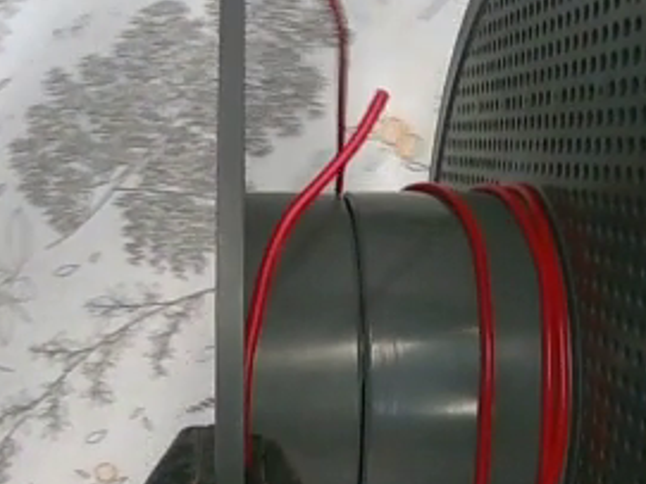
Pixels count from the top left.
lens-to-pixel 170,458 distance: 0.126 meters
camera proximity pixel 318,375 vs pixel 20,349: pixel 318,375
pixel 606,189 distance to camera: 0.161 meters
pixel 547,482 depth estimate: 0.167 meters
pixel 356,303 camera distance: 0.180 meters
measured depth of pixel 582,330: 0.165 meters
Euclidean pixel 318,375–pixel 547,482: 0.045 meters
